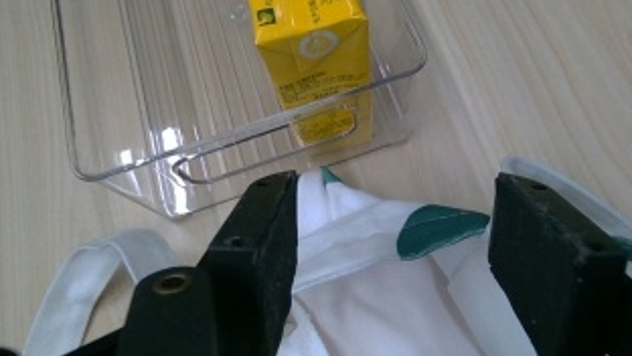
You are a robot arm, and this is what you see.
**What's the camera's distance to the spot at pixel (479, 274) in cm? Return JSON.**
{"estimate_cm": 19.2}

**How do the spot at pixel (203, 227) and the spot at pixel (562, 217) compare, which is closer to the camera? Return JSON.**
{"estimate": "spot at pixel (562, 217)"}

**What's the depth of the spot at pixel (331, 166) in this frame in cm? Return JSON.**
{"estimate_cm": 25.7}

**Based on this photo, what's the distance between the spot at pixel (331, 166) and the spot at pixel (572, 239) in cm? Return JSON.**
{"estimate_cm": 19.2}

